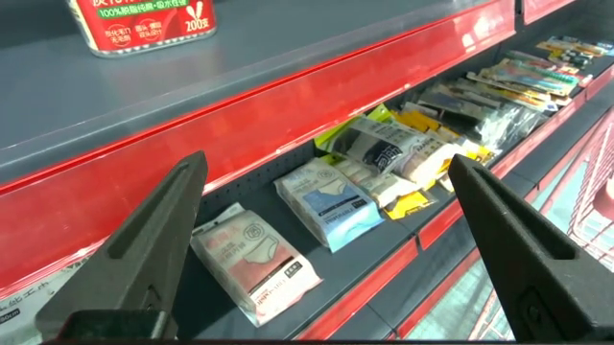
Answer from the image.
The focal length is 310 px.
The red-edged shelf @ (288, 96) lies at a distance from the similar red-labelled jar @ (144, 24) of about 4.0 in.
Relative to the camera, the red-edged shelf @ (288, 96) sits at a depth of 7.4 in.
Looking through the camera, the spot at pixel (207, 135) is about 6.6 in away.
